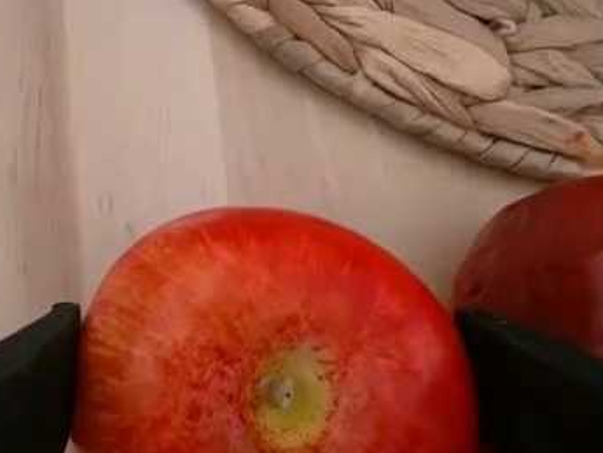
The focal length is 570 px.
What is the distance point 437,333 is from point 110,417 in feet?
0.175

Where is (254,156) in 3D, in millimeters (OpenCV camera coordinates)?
(-13, -19, 155)

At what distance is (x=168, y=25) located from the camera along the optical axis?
156mm

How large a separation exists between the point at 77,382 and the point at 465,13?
134 mm

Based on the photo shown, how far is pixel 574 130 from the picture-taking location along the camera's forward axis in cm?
15.9

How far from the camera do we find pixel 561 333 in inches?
4.12

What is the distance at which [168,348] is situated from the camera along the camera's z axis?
0.085m

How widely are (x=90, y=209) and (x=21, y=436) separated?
0.268 ft

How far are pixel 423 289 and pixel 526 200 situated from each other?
40mm

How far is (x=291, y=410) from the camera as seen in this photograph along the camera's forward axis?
86mm

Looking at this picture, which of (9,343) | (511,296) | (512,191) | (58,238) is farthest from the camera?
(512,191)

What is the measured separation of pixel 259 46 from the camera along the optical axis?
6.19 inches

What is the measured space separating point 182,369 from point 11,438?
0.084 ft

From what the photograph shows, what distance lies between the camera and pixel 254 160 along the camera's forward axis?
0.155 m

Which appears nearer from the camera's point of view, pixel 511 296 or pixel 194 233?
pixel 194 233

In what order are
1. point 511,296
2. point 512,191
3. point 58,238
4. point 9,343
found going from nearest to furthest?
point 9,343, point 511,296, point 58,238, point 512,191

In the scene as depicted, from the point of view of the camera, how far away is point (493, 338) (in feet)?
0.321

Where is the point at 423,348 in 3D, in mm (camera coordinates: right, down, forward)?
(19, 19, 92)

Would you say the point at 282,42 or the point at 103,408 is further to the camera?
the point at 282,42

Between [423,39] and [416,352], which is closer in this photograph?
[416,352]

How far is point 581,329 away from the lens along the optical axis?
103 millimetres

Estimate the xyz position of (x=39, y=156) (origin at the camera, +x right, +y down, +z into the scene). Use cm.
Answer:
(-7.1, -1.9, 14.4)
